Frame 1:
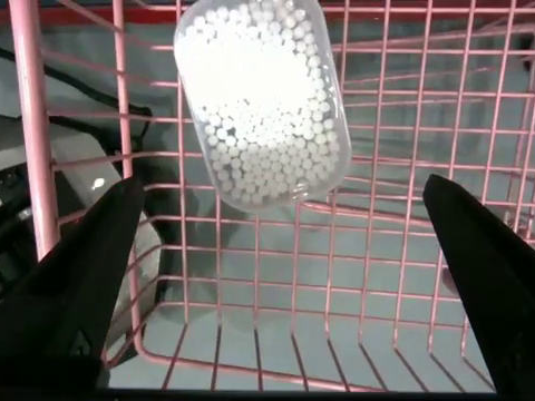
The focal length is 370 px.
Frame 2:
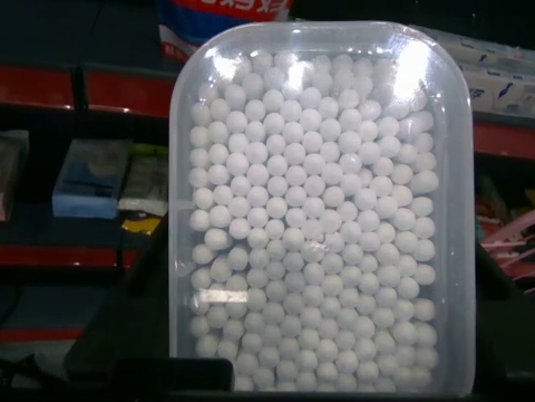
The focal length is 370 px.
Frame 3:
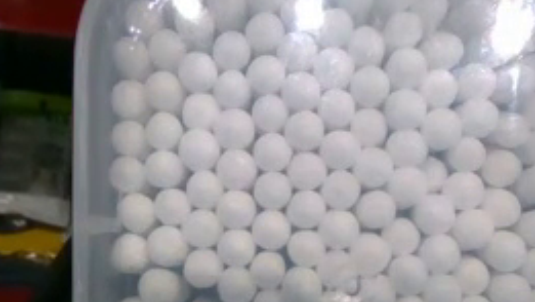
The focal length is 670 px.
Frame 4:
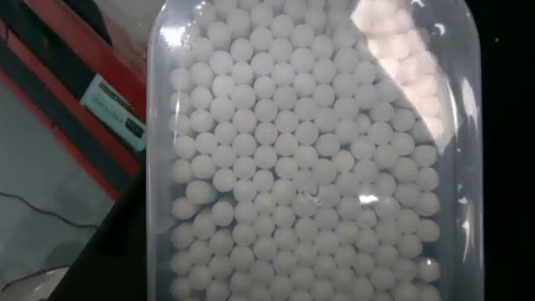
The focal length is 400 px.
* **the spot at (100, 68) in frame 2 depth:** 15 in.
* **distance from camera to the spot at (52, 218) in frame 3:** 29 in.
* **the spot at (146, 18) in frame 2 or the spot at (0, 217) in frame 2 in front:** The spot at (146, 18) in frame 2.
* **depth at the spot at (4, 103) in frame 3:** 32 in.
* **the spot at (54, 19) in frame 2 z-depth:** 16 in.
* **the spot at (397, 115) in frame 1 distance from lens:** 32 in.
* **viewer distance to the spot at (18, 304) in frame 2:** 39 in.
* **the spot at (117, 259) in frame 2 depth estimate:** 29 in.
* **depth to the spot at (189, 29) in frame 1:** 7 in.
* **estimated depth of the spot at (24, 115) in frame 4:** 56 in.
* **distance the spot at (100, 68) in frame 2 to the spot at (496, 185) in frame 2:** 43 in.
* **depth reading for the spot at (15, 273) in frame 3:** 28 in.
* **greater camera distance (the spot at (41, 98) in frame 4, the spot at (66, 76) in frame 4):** The spot at (41, 98) in frame 4.
